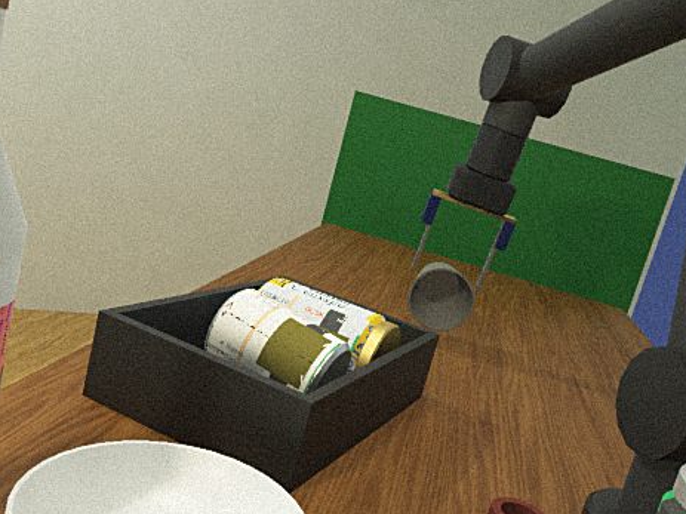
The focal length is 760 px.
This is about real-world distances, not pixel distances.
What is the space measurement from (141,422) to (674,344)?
0.42 m

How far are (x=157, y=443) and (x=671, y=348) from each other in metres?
0.38

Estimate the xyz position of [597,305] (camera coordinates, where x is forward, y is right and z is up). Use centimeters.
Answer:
(168.9, 57.8, -11.1)

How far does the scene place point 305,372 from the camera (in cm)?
61.9

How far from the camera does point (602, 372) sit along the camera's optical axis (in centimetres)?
112.9

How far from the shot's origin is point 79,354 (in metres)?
0.71

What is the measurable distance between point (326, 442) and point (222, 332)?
131 millimetres

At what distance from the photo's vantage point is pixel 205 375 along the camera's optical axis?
1.897 feet

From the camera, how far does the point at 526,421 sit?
837 millimetres

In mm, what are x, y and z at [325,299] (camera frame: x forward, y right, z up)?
(767, -18, -44)

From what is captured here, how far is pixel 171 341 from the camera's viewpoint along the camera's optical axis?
1.938ft

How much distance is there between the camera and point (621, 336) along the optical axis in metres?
1.42

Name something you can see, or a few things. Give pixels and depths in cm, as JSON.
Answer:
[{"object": "cup", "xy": [440, 298], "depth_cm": 110.4}]

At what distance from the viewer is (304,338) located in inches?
24.97
